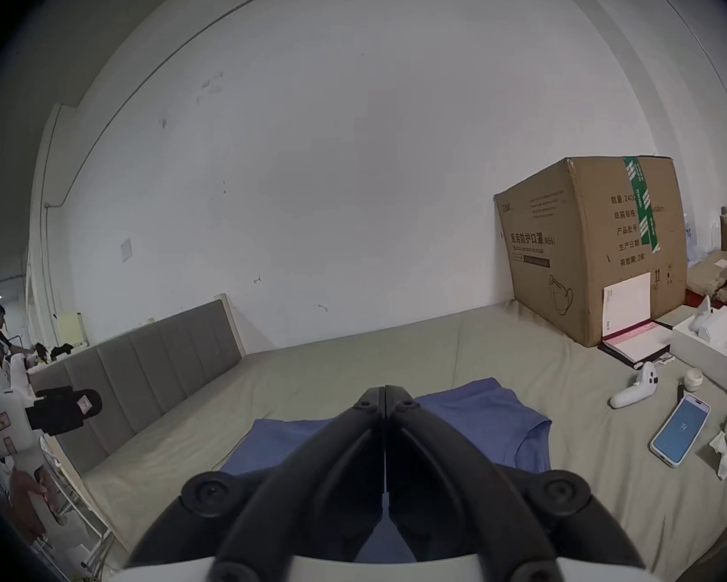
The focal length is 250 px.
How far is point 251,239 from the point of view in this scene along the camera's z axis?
4.112ft

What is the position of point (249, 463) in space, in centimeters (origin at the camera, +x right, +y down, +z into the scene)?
(-26.2, 38.3, 44.0)

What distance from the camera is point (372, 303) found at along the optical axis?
119.5cm

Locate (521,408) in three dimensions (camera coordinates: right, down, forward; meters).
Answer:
(0.299, 0.229, 0.382)

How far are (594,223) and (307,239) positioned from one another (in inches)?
45.20

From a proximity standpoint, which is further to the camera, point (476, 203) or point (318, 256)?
point (318, 256)

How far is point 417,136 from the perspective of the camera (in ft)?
3.30

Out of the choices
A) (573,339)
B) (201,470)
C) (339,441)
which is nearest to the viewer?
(339,441)

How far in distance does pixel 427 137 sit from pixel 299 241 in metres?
0.80

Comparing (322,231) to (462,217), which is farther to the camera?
(322,231)

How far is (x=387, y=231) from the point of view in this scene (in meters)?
1.12

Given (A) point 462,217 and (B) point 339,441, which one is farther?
(A) point 462,217

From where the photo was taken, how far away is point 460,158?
991 millimetres

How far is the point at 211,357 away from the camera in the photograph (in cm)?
110.7

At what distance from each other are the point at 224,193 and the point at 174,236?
1.709ft

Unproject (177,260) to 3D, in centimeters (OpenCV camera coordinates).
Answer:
(-125.6, -19.6, 138.6)

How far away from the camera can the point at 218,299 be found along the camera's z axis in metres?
1.28

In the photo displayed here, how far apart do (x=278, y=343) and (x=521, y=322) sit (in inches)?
47.14

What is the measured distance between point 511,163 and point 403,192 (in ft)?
1.81

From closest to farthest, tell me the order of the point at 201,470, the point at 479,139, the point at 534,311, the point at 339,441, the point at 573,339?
1. the point at 339,441
2. the point at 201,470
3. the point at 573,339
4. the point at 534,311
5. the point at 479,139

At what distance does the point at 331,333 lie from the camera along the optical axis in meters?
1.26

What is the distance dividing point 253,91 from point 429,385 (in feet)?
5.67

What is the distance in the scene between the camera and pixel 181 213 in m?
1.32
